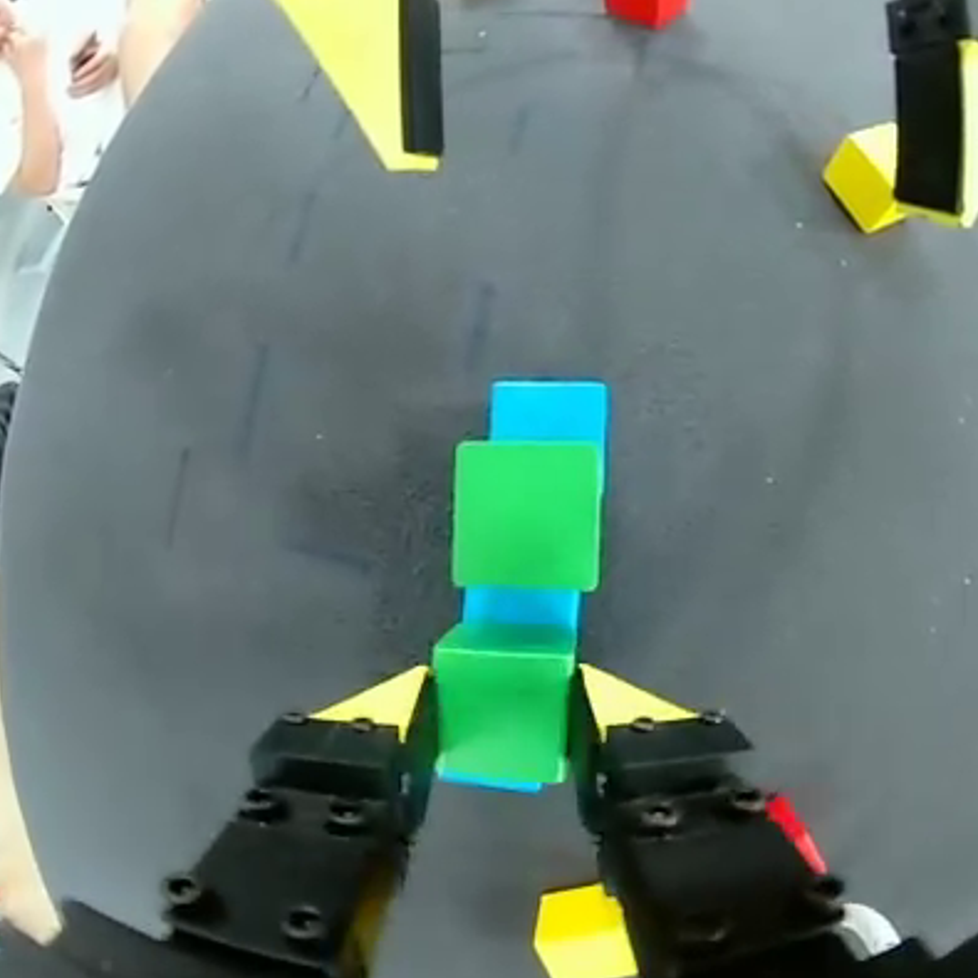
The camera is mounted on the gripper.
**If you rotated the image a full 360 degrees, which side of the green cube at (523, 491) would the yellow cube at (860, 174) be on, left or right?**
right

**Would a block dropped immediately to the image-right of the yellow cube at (860, 174) crowd the space between the yellow cube at (860, 174) and the green cube at (523, 491)?**
no

**Which of the green cube at (523, 491) or the yellow cube at (860, 174) leaves more empty space between itself and the bottom of the image?**
the yellow cube

